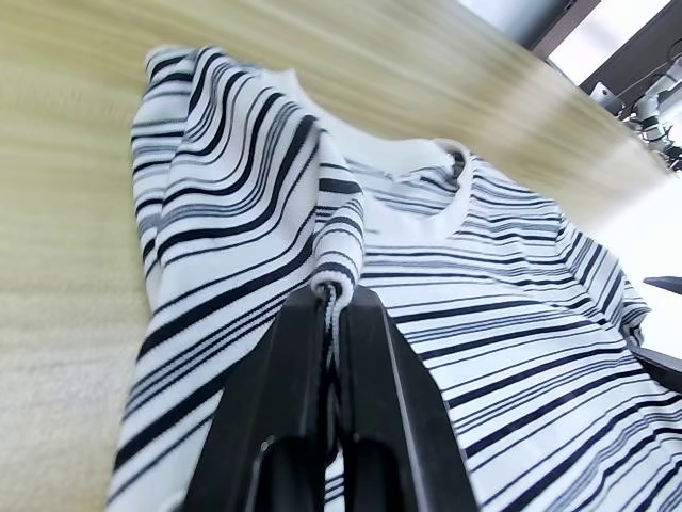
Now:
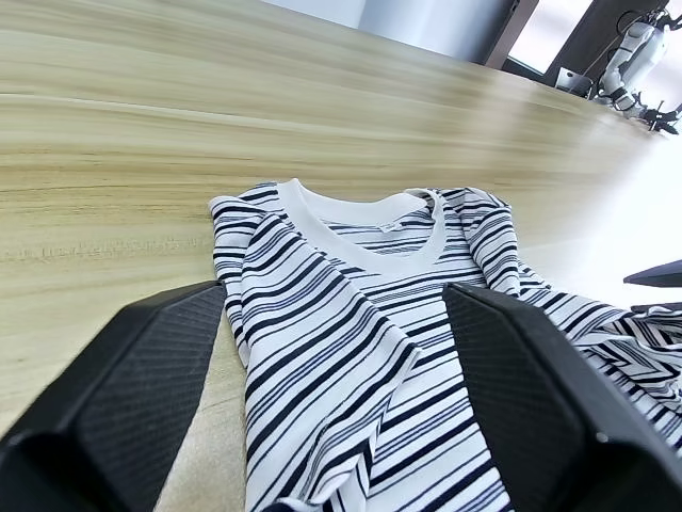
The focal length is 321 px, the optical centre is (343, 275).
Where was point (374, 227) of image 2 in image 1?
[383, 172]
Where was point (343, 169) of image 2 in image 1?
[358, 94]
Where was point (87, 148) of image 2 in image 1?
out of view
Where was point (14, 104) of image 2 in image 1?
out of view
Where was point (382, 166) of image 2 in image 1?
[404, 108]
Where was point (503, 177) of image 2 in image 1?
[534, 164]
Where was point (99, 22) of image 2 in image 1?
out of view
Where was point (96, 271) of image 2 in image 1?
out of view
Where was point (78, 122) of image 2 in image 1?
out of view
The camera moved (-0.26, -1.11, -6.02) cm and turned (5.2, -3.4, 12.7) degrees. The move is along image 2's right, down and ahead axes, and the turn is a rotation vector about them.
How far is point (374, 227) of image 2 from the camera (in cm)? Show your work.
In image 1: (383, 172)
Lens distortion: small
Corrected for the turn = (383, 172) rotated by (-5.2, 3.4, -12.7) degrees = (381, 194)
Parallax in y = 194 - 227 = -33 px
Pixels from centre = 194 - 275 = -81 px
Depth = (focal length * move down - pixels from centre * move ahead) / parallax = (321 * (-1.11) - (-81) * (-6.02)) / (-33) = (-356.31 - 487.62) / (-33) = -843.93 / (-33) = 25.6 cm
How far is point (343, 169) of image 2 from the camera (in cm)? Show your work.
In image 1: (358, 94)
Lens distortion: small
Corrected for the turn = (358, 94) rotated by (-5.2, 3.4, -12.7) degrees = (341, 129)
Parallax in y = 129 - 169 = -40 px
Pixels from centre = 129 - 275 = -146 px
Depth = (focal length * move down - pixels from centre * move ahead) / parallax = (321 * (-1.11) - (-146) * (-6.02)) / (-40) = (-356.31 - 878.92) / (-40) = -1235.23 / (-40) = 30.9 cm
